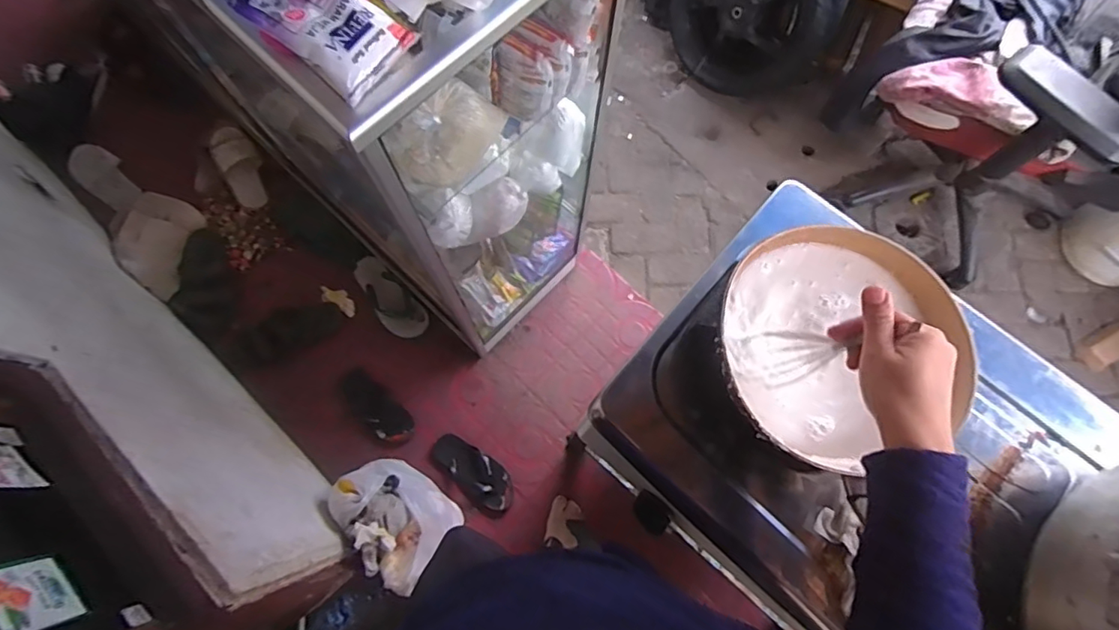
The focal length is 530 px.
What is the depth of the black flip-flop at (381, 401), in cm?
135.7
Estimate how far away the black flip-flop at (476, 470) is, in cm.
131.9
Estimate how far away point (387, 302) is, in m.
1.405
